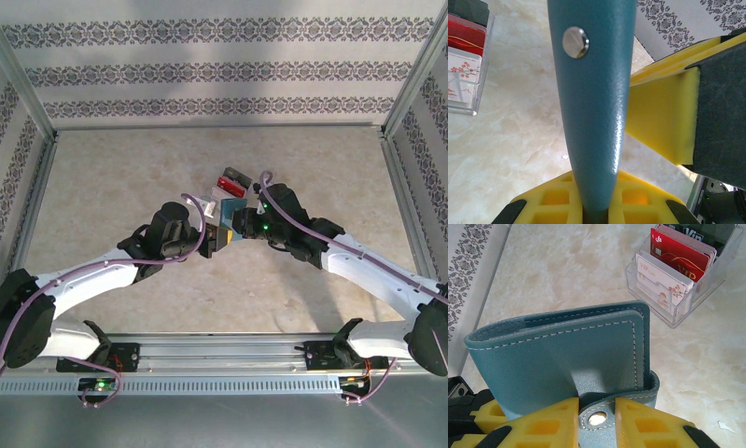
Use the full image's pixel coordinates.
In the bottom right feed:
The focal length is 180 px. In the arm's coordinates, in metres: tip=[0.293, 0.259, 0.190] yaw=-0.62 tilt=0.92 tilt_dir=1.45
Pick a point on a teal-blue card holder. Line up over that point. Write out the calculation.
Teal-blue card holder: at (564, 354)
Where the gripper would land: (598, 407)
Gap right in the picture ≈ 0.003 m
Gap up in the picture ≈ 0.021 m
Picture right, in the arm's axes = (cos(yaw), sin(yaw)) = (cos(-0.62), sin(-0.62)) = (0.814, -0.581)
Picture up, in the arm's axes = (-sin(yaw), cos(yaw)) = (0.581, 0.814)
Move = gap right × picture right + gap up × picture up = 0.003 × (0.814, -0.581) + 0.021 × (0.581, 0.814) = (0.015, 0.015) m
Target = tip + move = (0.293, 0.259) + (0.015, 0.015) = (0.308, 0.274) m
Distance to move = √(0.015² + 0.015²) = 0.021 m
Lined up before moving (within 0.02 m)? 0.021 ≥ 0.02, so no
